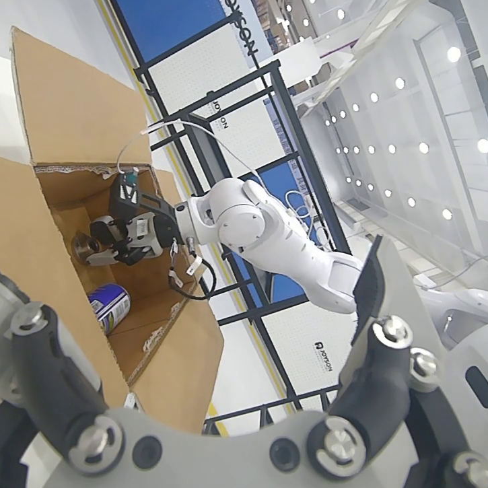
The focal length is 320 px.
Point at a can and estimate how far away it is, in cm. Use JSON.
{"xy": [112, 302], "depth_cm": 47.9}
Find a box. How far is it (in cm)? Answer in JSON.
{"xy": [25, 213], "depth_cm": 25.1}
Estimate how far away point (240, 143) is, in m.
3.203
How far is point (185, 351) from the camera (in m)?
0.438
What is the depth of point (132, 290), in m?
0.621
